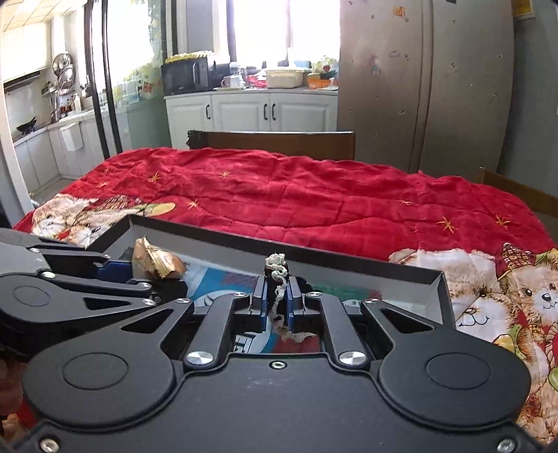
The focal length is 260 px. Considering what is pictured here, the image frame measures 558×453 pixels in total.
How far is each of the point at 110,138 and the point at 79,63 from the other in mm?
2309

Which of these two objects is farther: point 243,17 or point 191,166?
point 243,17

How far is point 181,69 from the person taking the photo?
5.402 feet

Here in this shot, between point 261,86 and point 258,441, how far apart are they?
6.127 feet

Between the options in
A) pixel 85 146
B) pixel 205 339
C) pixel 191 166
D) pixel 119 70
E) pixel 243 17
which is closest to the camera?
pixel 205 339

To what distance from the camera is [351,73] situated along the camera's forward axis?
40.75 inches

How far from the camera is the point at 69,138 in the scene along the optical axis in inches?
79.25

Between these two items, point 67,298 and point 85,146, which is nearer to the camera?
point 67,298

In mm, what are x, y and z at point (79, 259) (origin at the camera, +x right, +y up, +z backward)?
(-140, -29, -144)

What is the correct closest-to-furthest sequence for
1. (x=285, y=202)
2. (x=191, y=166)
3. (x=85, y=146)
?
(x=285, y=202) < (x=191, y=166) < (x=85, y=146)

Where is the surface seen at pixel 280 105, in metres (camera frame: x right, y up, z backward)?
(0.025, 0.739, -1.573)

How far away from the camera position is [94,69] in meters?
1.193

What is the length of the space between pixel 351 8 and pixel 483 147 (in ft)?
3.032

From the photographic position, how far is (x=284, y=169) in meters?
0.426

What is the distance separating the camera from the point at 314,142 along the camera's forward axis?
2.012 feet

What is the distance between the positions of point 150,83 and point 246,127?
96.5cm

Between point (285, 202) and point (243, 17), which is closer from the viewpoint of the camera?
point (285, 202)

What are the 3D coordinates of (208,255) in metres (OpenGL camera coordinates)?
(-0.065, -0.035, -0.239)

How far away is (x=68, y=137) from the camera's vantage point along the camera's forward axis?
2.006 m

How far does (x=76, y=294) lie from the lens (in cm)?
8.6

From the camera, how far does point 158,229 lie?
253 mm

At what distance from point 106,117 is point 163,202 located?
1.674 meters

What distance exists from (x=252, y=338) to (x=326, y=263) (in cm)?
8.4
